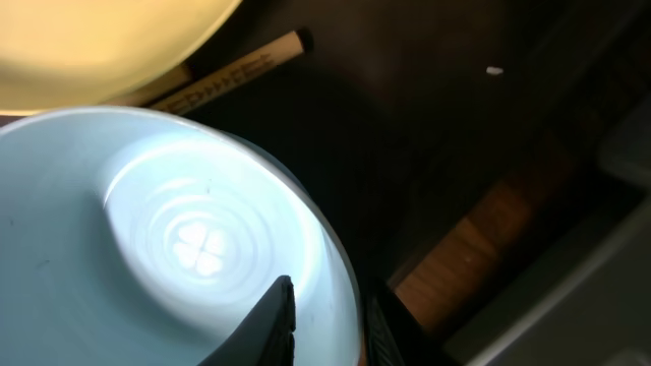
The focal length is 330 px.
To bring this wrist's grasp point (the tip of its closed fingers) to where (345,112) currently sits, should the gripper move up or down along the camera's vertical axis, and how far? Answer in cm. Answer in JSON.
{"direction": "up", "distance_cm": 6.0}

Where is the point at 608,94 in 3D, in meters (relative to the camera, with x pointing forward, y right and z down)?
(0.115, 0.101, -0.031)

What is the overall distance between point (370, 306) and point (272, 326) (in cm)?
2.9

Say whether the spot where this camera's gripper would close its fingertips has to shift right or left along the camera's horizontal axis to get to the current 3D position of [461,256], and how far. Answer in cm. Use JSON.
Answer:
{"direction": "right", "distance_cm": 5.7}

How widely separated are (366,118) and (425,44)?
32mm

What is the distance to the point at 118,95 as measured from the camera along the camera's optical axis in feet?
0.36

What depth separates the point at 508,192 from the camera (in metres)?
0.13

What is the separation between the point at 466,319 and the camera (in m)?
0.14

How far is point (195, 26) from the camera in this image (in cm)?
10.7

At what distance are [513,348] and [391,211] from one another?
61mm

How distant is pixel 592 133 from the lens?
119 mm

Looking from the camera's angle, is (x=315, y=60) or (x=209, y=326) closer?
(x=315, y=60)

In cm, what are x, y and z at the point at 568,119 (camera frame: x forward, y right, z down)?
(11.8, 8.9, -2.2)

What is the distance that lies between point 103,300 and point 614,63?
0.683ft

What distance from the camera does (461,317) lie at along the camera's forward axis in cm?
14.2

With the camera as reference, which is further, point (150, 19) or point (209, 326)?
point (209, 326)

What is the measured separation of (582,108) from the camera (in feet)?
0.38

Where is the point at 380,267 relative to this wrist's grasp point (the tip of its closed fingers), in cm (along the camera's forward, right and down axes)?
(4.2, 2.4, 0.1)

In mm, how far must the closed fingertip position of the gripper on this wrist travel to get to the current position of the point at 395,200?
52

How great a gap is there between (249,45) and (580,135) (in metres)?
0.12

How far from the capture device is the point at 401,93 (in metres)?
0.12

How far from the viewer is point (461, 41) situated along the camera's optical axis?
0.11 meters

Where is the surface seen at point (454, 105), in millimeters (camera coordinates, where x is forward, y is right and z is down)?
(118, 47, -27)
